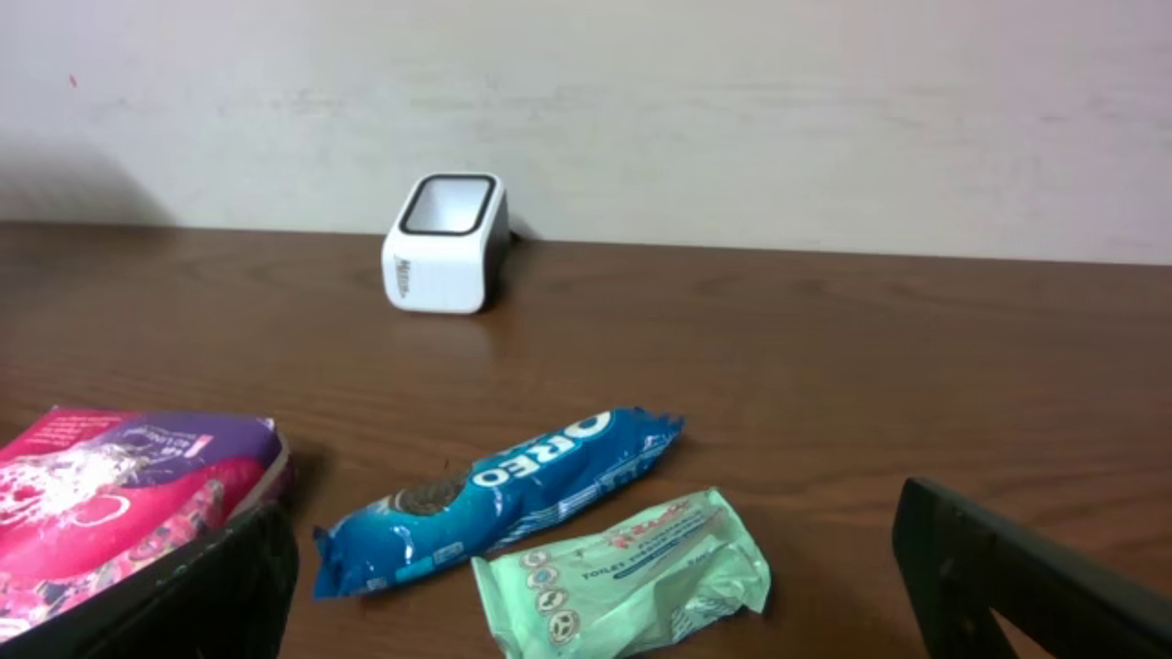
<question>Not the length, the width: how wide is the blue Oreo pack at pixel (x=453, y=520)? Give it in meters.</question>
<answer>0.041 meters</answer>
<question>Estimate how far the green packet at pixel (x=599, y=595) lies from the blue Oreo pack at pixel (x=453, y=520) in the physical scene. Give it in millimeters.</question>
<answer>79 millimeters</answer>
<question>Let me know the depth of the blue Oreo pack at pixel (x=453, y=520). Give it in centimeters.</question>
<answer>27.4 centimeters</answer>
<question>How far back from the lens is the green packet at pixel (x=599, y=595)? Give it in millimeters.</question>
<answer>235 millimeters</answer>
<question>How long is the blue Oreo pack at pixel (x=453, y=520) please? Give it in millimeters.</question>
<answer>189 millimeters</answer>
